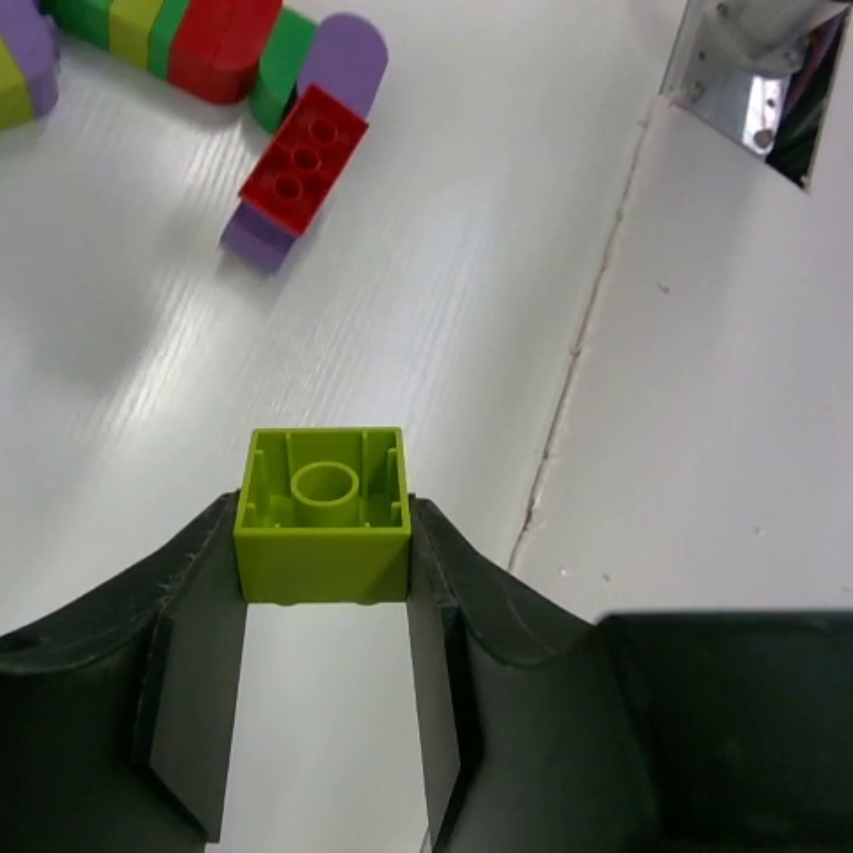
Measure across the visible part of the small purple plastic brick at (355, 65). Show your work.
Physical size ≈ 3.7 cm
Opposite edges: (311, 48), (382, 75)
Size in pixels = sqrt((382 - 311)^2 + (75 - 48)^2) = 76 px
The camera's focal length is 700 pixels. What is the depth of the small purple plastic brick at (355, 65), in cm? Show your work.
Distance from the camera = focal length * physical size / size in pixels = 700 * 3.7 / 76 = 34.1 cm
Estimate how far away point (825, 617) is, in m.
0.034
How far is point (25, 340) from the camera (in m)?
0.310
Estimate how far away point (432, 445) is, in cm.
36.7
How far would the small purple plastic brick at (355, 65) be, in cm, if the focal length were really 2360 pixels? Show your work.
Distance from the camera = focal length * physical size / size in pixels = 2360 * 3.7 / 76 = 114.9 cm
